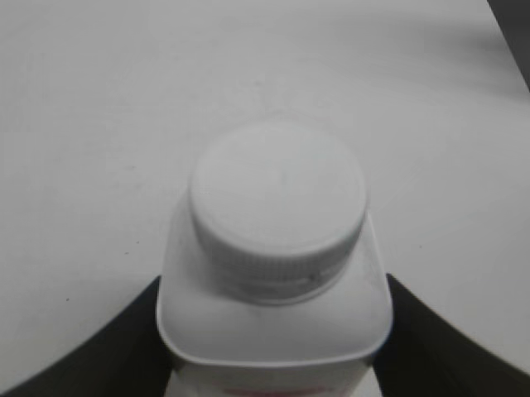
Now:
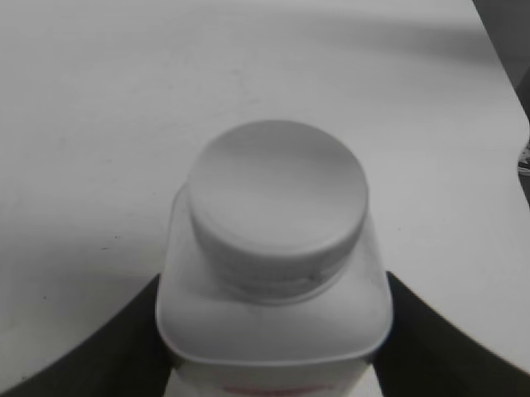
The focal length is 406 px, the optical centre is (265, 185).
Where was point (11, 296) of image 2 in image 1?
[37, 302]
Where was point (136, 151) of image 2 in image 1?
[162, 164]
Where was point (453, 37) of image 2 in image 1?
[478, 60]
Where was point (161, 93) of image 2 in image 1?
[187, 108]
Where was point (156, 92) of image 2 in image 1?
[183, 107]
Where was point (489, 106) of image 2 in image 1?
[514, 130]
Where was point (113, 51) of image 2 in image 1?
[142, 66]
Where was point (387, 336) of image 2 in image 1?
on the gripper
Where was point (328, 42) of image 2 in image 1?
[352, 62]
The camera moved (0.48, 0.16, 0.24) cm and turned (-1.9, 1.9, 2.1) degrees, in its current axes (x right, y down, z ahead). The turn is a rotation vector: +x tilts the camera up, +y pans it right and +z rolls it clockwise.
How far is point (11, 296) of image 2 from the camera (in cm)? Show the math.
Same point in image 1: (37, 302)
Lens distortion: small
Without the rotation = (37, 302) rotated by (1.9, -1.9, -2.1) degrees = (25, 298)
Disparity in x = 25 - 11 = 14 px
Pixels from centre = 25 - 265 = -240 px
Depth = (focal length × move right - pixels from centre × move ahead) / disparity = (406 × 0.48 - (-240) × 0.24) / 14 = (194.88 - (-57.6)) / 14 = 252.48 / 14 = 18.0 cm
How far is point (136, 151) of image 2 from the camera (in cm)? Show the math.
Same point in image 1: (162, 164)
Lens distortion: small
Without the rotation = (162, 164) rotated by (1.9, -1.9, -2.1) degrees = (146, 154)
Disparity in x = 146 - 136 = 10 px
Pixels from centre = 146 - 265 = -119 px
Depth = (focal length × move right - pixels from centre × move ahead) / disparity = (406 × 0.48 - (-119) × 0.24) / 10 = (194.88 - (-28.56)) / 10 = 223.44 / 10 = 22.3 cm
